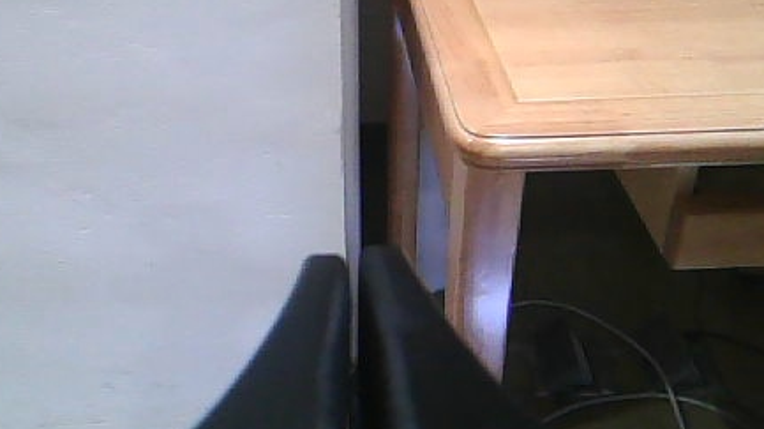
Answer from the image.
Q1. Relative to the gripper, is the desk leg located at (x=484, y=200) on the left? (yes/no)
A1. No

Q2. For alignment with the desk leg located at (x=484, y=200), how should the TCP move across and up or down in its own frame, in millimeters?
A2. right by 91, then down by 194

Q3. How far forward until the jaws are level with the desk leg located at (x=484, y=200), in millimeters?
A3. 390

